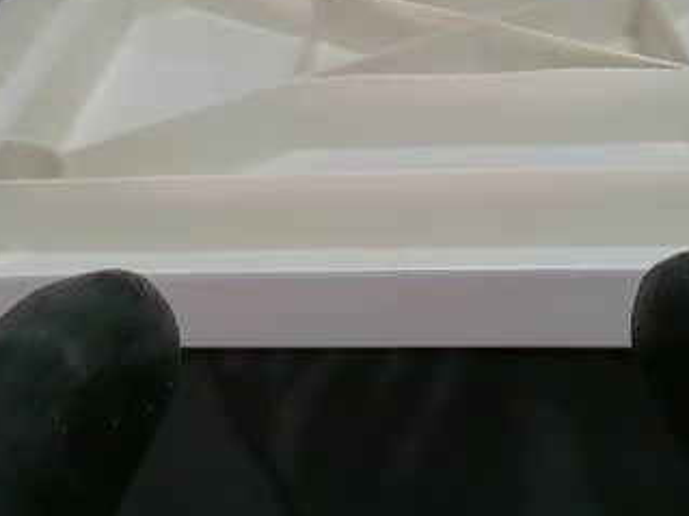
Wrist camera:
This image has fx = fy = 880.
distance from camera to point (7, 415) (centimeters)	6.7
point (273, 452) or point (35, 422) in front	point (35, 422)
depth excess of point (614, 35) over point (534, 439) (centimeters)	13.3
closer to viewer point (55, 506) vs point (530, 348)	point (55, 506)
